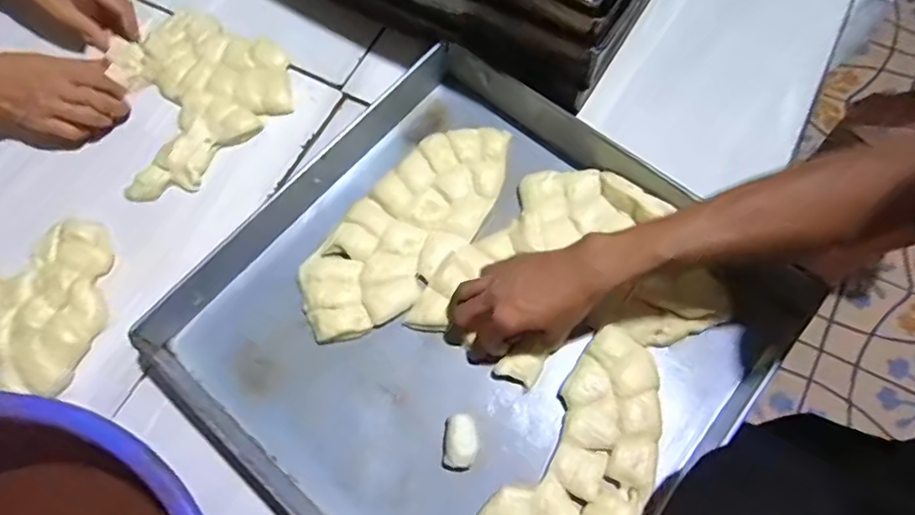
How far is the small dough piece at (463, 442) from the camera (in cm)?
51.8
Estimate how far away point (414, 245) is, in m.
0.591
